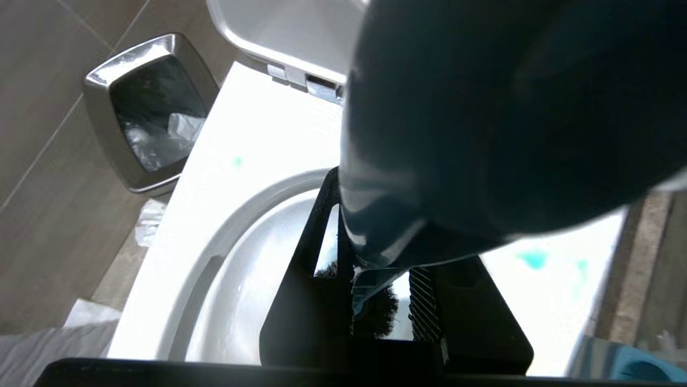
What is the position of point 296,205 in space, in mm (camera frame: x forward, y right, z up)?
(389, -56, -15)

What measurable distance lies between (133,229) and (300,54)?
26.26 inches

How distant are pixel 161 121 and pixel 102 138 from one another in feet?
0.450

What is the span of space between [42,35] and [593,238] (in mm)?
691

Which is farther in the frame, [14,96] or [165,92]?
[165,92]

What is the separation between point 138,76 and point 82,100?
0.321 feet

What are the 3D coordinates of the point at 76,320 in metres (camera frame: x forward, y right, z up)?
(0.690, -0.549, -0.261)

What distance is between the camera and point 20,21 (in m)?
0.427

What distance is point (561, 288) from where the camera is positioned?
304mm

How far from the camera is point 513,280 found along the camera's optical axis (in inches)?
12.12

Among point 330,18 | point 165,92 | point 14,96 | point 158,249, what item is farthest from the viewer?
point 165,92

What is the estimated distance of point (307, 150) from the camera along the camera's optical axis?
33.9cm

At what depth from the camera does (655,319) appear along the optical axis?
59.6 centimetres

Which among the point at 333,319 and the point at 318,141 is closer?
the point at 333,319

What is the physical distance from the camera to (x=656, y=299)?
60.9 centimetres

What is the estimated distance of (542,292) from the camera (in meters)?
0.304

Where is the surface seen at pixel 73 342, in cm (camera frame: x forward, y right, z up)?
(56.2, -45.3, -25.0)

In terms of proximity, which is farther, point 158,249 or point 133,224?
point 133,224

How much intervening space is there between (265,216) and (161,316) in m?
0.135

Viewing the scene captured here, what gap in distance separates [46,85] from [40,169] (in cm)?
13.0

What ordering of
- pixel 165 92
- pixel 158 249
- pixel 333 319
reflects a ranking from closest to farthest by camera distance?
pixel 333 319 → pixel 158 249 → pixel 165 92

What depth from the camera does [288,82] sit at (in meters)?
0.344

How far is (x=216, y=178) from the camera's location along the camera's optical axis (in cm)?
33.5
